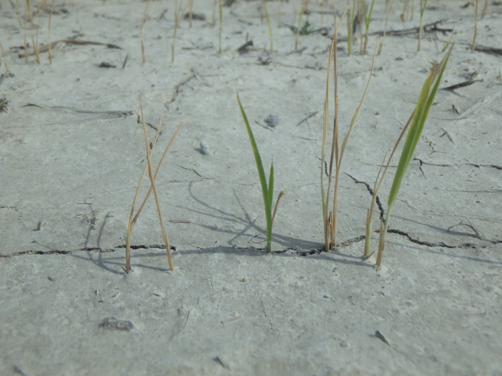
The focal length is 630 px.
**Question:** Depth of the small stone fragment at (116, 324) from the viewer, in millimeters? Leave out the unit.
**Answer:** 313

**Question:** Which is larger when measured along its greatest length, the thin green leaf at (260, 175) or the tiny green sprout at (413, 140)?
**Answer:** tiny green sprout

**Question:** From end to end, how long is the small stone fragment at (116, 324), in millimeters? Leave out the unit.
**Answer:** 17

